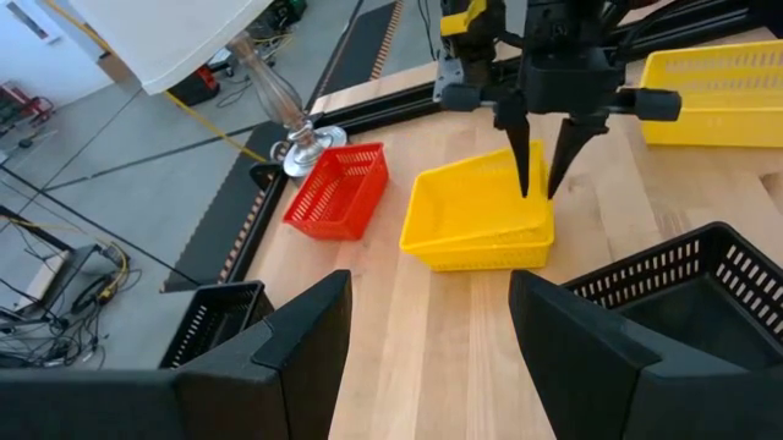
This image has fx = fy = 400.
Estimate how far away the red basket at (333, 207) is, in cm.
61.6
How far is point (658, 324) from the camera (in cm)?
33.2
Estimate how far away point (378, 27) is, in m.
3.439
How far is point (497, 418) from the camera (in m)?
0.338
